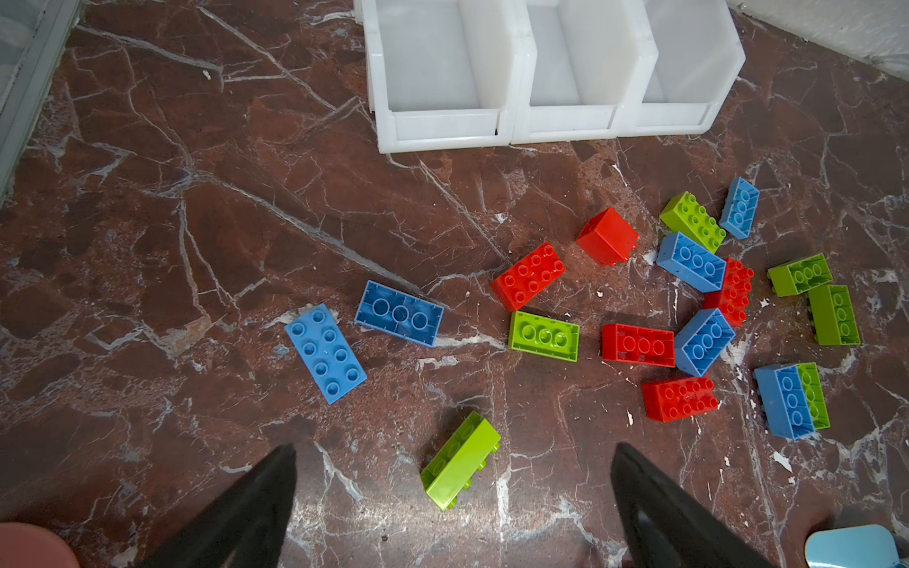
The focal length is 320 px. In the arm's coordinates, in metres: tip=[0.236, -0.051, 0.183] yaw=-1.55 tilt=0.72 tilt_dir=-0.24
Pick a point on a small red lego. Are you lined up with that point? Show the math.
Small red lego: at (607, 237)
Where the gripper would land if it went straight down: (401, 399)
Gap right in the image ≈ 0.184 m
Gap up in the image ≈ 0.133 m
Image right, in the arm's axes = (cos(yaw), sin(yaw)) = (cos(-1.55), sin(-1.55)) = (0.021, -1.000)
Image up, in the arm's axes = (-sin(yaw), cos(yaw)) = (1.000, 0.021)
Move = gap right × image right + gap up × image up = 0.184 × (0.021, -1.000) + 0.133 × (1.000, 0.021) = (0.137, -0.181) m
Target = tip + move = (0.236, -0.051) + (0.137, -0.181) = (0.373, -0.232) m
Distance to move = √(0.137² + (-0.181)²) = 0.227 m
Lined up (within 0.02 m)? 0.227 ≥ 0.02, so no
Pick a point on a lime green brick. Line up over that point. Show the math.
Lime green brick: at (686, 217)
Where the gripper would land if it went straight down: (401, 399)
Gap right in the image ≈ 0.296 m
Gap up in the image ≈ 0.168 m
Image right, in the arm's axes = (cos(yaw), sin(yaw)) = (cos(-1.55), sin(-1.55)) = (0.021, -1.000)
Image up, in the arm's axes = (-sin(yaw), cos(yaw)) = (1.000, 0.021)
Move = gap right × image right + gap up × image up = 0.296 × (0.021, -1.000) + 0.168 × (1.000, 0.021) = (0.174, -0.292) m
Target = tip + move = (0.236, -0.051) + (0.174, -0.292) = (0.410, -0.343) m
Distance to move = √(0.174² + (-0.292)²) = 0.340 m
Lined up already (within 0.02 m)? 0.340 ≥ 0.02, so no
